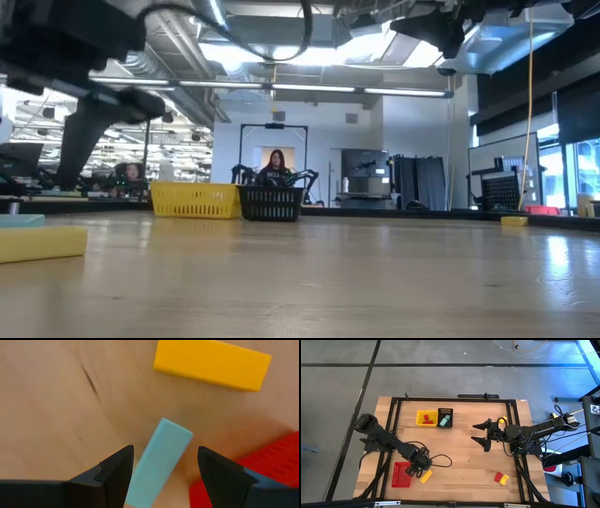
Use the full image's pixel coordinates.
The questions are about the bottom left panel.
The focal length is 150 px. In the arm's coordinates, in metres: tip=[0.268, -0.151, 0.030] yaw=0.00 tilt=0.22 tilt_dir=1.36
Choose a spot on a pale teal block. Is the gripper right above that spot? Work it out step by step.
Pale teal block: at (161, 458)
Going straight down, the gripper lands at: (160, 441)
Error right in the image ≈ 0.001 m
Error up in the image ≈ -0.018 m
Image right, in the arm's axes = (cos(yaw), sin(yaw)) = (cos(0.00), sin(0.00)) = (1.000, 0.000)
Image up, in the arm's axes = (-sin(yaw), cos(yaw)) = (0.000, 1.000)
Move = error right · image right + error up · image up = 0.001 · (1.000, 0.000) + (-0.018) · (0.000, 1.000) = (0.001, -0.018) m
Goal = tip + move = (0.268, -0.151) + (0.001, -0.018) = (0.269, -0.169) m
Length of the move = √(0.001² + (-0.018)²) = 0.018 m
Lined up (within 0.02 m)? 0.018 < 0.02, so yes
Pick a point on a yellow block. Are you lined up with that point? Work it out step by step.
Yellow block: at (212, 363)
Going straight down, the gripper lands at: (160, 441)
Error right in the image ≈ 0.042 m
Error up in the image ≈ 0.068 m
Image right, in the arm's axes = (cos(yaw), sin(yaw)) = (cos(0.00), sin(0.00)) = (1.000, 0.000)
Image up, in the arm's axes = (-sin(yaw), cos(yaw)) = (0.000, 1.000)
Move = error right · image right + error up · image up = 0.042 · (1.000, 0.000) + 0.068 · (0.000, 1.000) = (0.042, 0.068) m
Goal = tip + move = (0.268, -0.151) + (0.042, 0.068) = (0.310, -0.083) m
Length of the move = √(0.042² + 0.068²) = 0.080 m
Lined up (within 0.02 m)? 0.080 ≥ 0.02, so no
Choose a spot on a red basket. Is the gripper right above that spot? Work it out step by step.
Red basket: at (275, 466)
Going straight down, the gripper lands at: (160, 441)
Error right in the image ≈ 0.100 m
Error up in the image ≈ -0.020 m
Image right, in the arm's axes = (cos(yaw), sin(yaw)) = (cos(0.00), sin(0.00)) = (1.000, 0.000)
Image up, in the arm's axes = (-sin(yaw), cos(yaw)) = (0.000, 1.000)
Move = error right · image right + error up · image up = 0.100 · (1.000, 0.000) + (-0.020) · (0.000, 1.000) = (0.100, -0.020) m
Goal = tip + move = (0.268, -0.151) + (0.100, -0.020) = (0.368, -0.171) m
Length of the move = √(0.100² + (-0.020)²) = 0.102 m
Lined up (within 0.02 m)? 0.102 ≥ 0.02, so no
